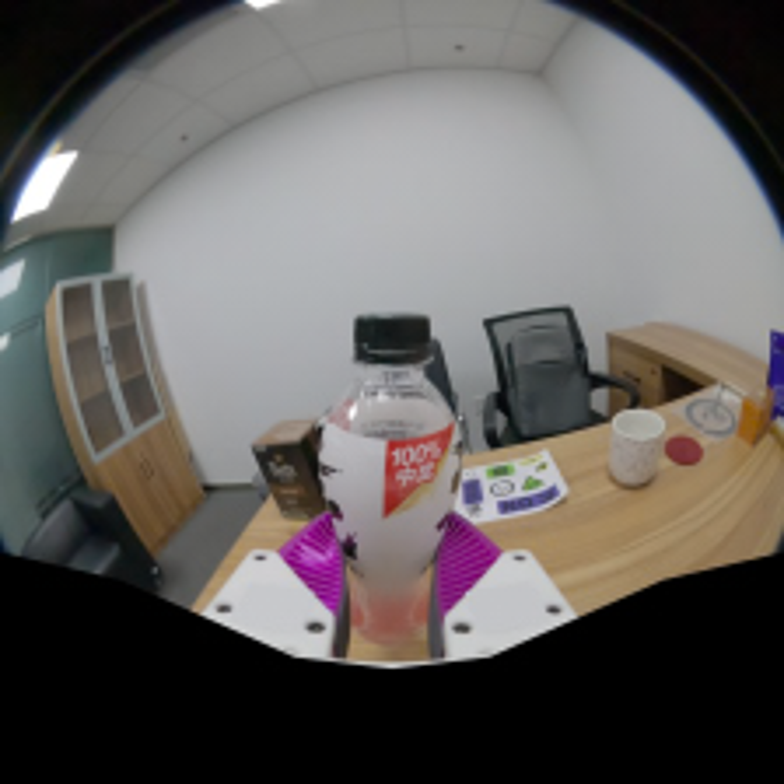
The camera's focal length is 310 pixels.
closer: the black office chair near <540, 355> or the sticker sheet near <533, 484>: sticker sheet
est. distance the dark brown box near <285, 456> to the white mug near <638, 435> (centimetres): 54
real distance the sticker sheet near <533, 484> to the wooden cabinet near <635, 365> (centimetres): 93
